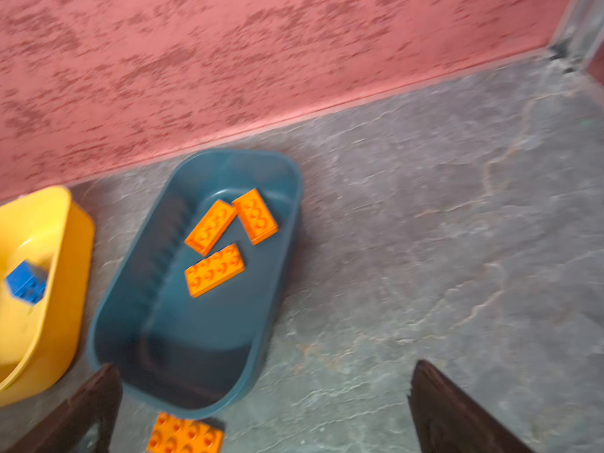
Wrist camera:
Input: What's the lateral misalignment of the teal tub at pixel x=209, y=336 relative to the jaws?
A: right 50 millimeters
B: left 50 millimeters
Output: B: left 50 millimeters
Input: left or right to line up w/ the lone blue brick at pixel x=27, y=282?
A: left
B: right
Output: A: left
Input: Depth to the teal tub at pixel x=209, y=336, please.
A: 149 millimeters
B: 36 millimeters
C: 73 millimeters
D: 301 millimeters
Output: D: 301 millimeters
Input: if the hand moves 540 millimeters straight ahead, does it still fall short of the lone blue brick at pixel x=27, y=282
A: No
B: Yes
Output: A: No
